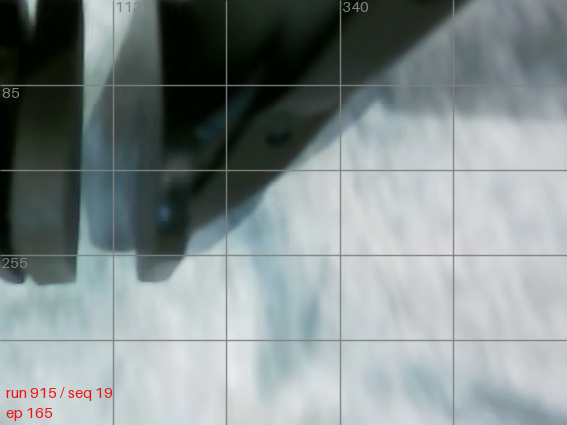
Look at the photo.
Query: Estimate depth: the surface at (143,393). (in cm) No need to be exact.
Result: 15 centimetres
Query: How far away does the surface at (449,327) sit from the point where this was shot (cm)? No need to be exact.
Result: 16 centimetres
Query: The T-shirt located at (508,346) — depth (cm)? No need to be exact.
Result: 16 centimetres
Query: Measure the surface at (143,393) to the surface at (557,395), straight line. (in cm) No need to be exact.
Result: 9 centimetres
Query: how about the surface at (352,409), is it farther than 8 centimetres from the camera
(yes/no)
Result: Yes
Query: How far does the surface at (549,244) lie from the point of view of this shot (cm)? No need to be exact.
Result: 16 centimetres
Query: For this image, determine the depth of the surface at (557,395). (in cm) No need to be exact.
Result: 16 centimetres
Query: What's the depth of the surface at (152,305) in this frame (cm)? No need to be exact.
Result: 15 centimetres
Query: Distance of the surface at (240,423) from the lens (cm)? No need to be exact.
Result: 15 centimetres
